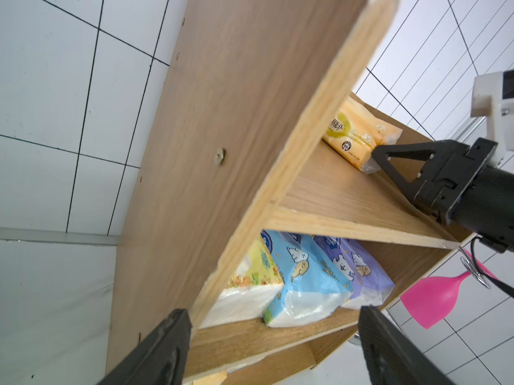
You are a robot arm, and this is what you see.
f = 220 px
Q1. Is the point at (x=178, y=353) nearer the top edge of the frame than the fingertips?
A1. No

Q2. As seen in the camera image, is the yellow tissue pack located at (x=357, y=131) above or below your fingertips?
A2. Above

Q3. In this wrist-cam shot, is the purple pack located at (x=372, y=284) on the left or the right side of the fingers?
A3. Right

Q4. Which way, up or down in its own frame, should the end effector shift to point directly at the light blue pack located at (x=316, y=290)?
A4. Down

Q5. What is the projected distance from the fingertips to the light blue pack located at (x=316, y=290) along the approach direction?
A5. Approx. 92 millimeters

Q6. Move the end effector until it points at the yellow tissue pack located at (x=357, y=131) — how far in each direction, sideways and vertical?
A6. Right: 98 millimeters, up: 38 millimeters

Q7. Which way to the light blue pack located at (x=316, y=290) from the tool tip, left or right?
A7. Right

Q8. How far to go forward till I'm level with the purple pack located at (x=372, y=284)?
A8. Approx. 135 millimeters

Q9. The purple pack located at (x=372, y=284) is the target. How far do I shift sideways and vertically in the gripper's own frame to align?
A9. Right: 133 millimeters, down: 134 millimeters

